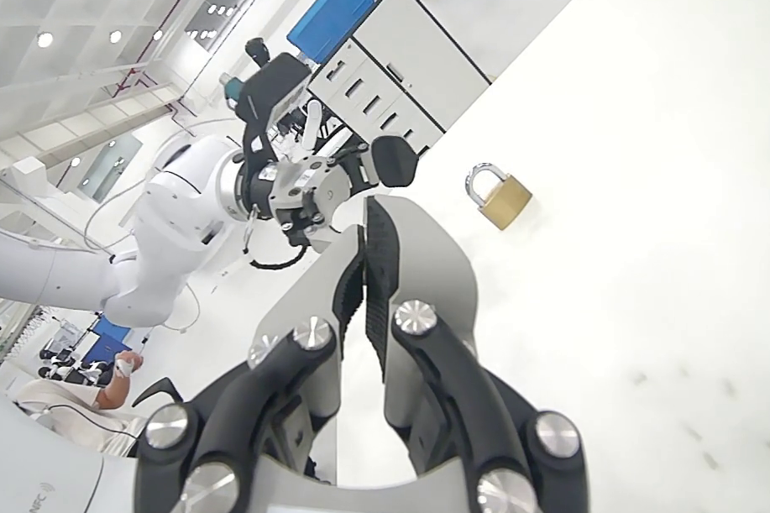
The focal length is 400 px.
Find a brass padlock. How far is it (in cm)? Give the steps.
Pixel: (508, 197)
Endpoints: (479, 209), (509, 175)
Size in pixels = √((509 - 479)² + (209 - 175)²) = 45 px
Physical size ≈ 4.0 cm
Depth = focal length × physical size / size in pixels = 400 × 4.0 / 45 = 35.6 cm
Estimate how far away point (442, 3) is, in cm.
520.2
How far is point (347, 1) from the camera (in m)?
2.310
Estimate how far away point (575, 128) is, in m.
0.382
